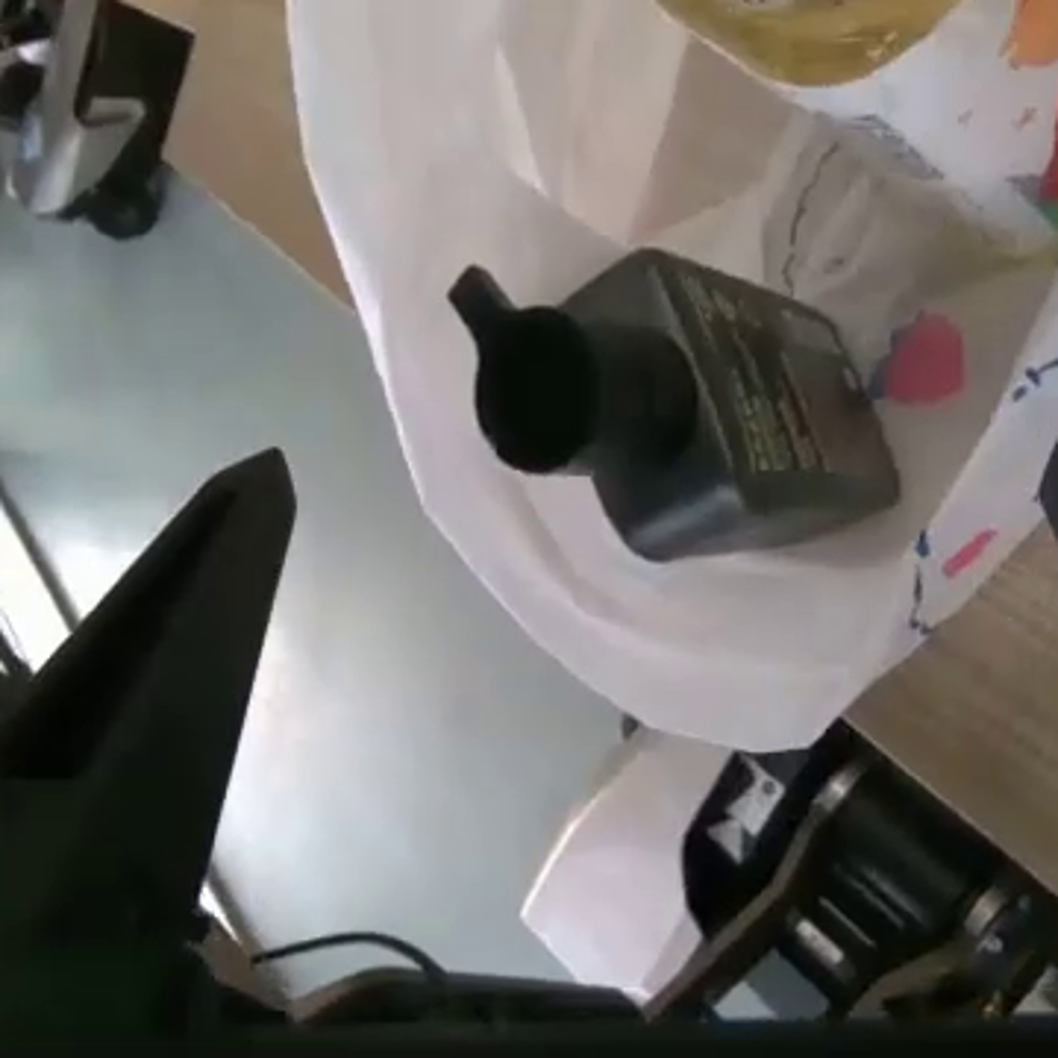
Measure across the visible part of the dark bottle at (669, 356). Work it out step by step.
Real span ≈ 6.6 cm
Endpoints: (655, 247), (695, 556)
Span in pixels = √((695 − 655)² + (556 − 247)²) = 312 px
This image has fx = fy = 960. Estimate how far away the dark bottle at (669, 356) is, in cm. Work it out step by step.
Depth = focal length × real span ÷ span in pixels = 960 × 6.6 ÷ 312 = 20.3 cm
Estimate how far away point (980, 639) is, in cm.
25.2
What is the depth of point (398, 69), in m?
0.180
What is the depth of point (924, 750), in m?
0.259
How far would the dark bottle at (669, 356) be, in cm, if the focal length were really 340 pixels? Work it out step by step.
Depth = focal length × real span ÷ span in pixels = 340 × 6.6 ÷ 312 = 7.2 cm
